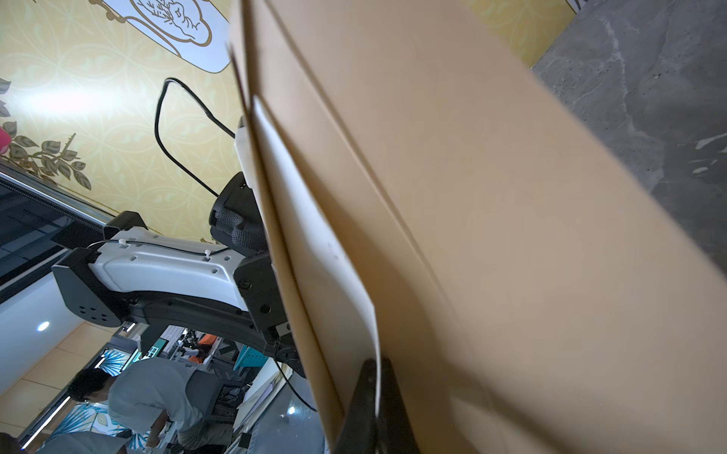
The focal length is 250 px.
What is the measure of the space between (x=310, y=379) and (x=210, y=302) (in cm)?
29.7

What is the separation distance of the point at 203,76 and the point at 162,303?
1.344 feet

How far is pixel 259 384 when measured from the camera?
755 mm

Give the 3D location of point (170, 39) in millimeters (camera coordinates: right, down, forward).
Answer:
(-366, -321, 464)

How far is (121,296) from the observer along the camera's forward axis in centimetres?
30.7

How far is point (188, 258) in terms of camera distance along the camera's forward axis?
0.910 feet

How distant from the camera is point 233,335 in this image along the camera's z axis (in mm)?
351

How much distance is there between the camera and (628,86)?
304 millimetres

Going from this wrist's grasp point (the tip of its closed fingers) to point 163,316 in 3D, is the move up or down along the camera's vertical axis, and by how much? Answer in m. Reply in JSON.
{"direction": "down", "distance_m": 0.055}

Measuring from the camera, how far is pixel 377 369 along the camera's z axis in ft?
0.273

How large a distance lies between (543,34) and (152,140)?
83.0 cm

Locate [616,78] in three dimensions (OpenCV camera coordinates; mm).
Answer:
(310, -178, 323)

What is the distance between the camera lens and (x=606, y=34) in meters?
0.376

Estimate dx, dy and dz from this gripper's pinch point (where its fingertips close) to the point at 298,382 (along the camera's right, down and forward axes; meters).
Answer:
(-0.173, 0.289, 0.507)

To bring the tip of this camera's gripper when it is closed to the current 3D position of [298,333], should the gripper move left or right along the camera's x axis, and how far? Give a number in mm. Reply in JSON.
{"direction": "left", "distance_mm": 28}

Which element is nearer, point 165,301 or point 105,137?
point 165,301

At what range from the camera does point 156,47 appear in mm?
466

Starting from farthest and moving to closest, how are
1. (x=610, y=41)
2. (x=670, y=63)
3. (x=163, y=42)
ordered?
(x=163, y=42) → (x=610, y=41) → (x=670, y=63)

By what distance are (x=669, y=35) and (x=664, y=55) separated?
0.033 meters

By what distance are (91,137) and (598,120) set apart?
87.4 centimetres

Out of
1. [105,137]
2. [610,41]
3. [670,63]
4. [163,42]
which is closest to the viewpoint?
[670,63]

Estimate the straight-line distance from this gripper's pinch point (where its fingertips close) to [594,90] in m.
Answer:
0.445

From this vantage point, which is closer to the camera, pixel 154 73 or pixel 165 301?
pixel 165 301

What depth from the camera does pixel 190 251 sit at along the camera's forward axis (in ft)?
0.924

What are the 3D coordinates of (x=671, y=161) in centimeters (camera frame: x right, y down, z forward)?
(27.0, -5.7, 22.9)

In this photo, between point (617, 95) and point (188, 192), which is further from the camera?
point (188, 192)

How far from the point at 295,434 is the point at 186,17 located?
2.454 ft
